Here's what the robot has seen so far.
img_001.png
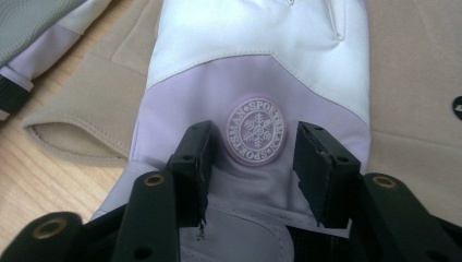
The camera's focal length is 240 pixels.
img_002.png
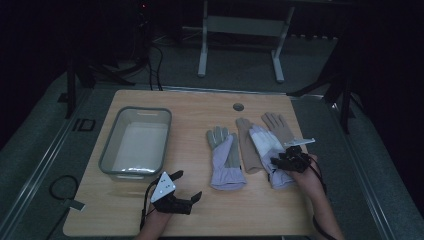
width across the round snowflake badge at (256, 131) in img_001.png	2.3cm
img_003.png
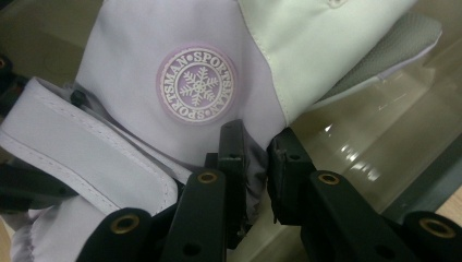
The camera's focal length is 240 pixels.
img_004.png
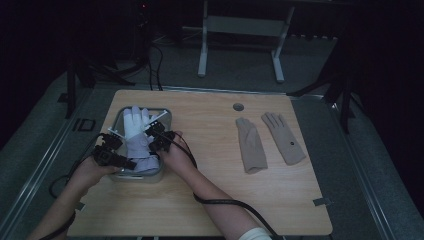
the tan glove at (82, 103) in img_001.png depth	13.6cm
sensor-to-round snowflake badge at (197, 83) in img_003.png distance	9.1cm
